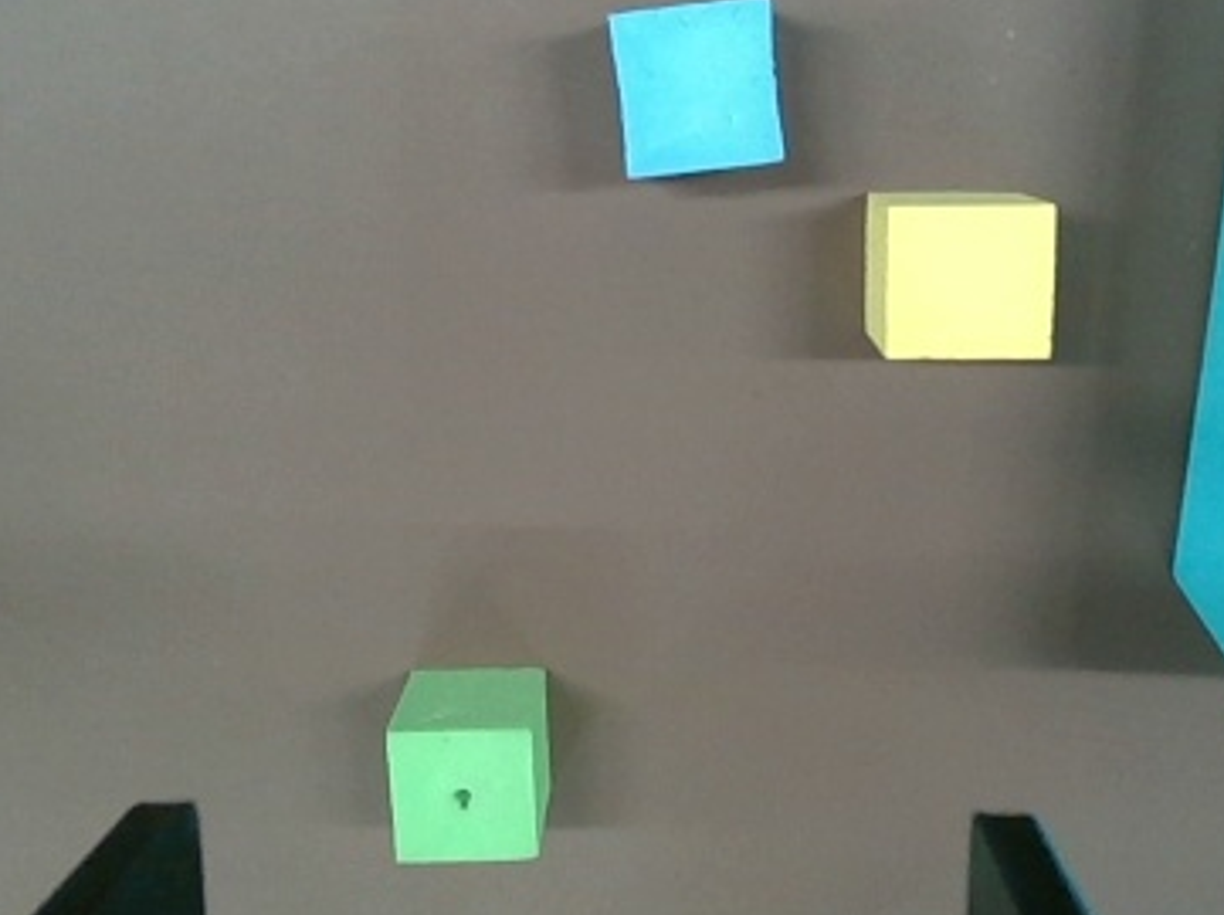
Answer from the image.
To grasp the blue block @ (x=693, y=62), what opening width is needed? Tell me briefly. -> About 2.3 inches across.
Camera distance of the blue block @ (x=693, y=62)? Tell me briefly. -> Approximately 19.0 inches.
